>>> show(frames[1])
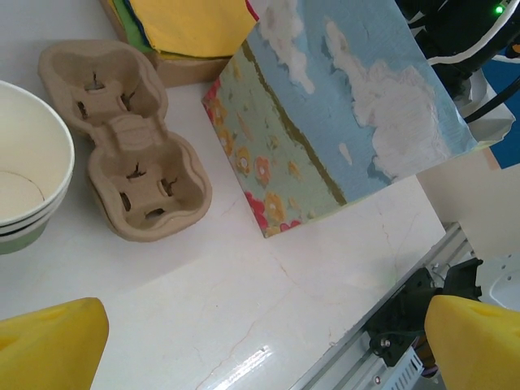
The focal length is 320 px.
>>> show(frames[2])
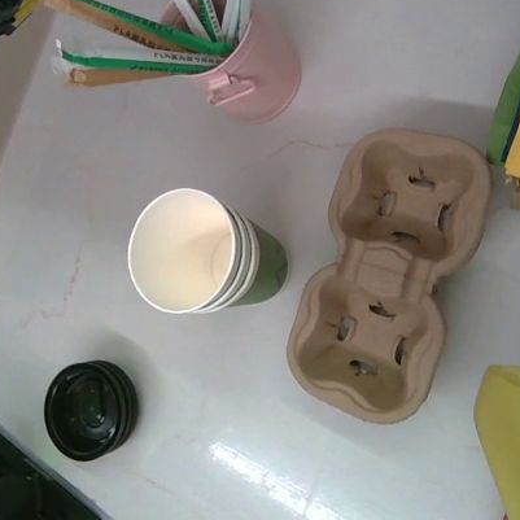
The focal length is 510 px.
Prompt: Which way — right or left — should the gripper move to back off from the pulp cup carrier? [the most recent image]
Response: Left.

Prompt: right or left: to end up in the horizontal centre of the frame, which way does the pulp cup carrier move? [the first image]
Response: Right.

